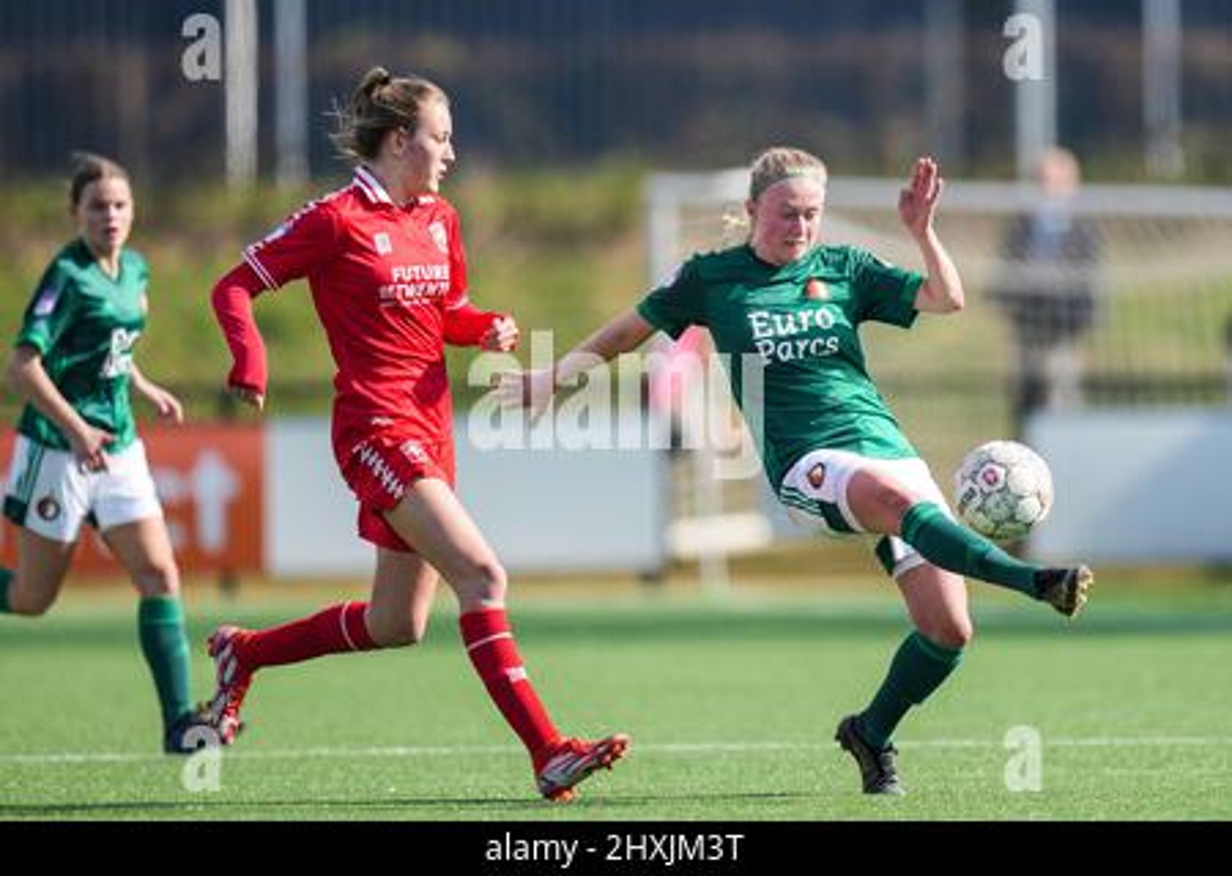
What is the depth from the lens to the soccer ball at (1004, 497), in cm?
1545.3
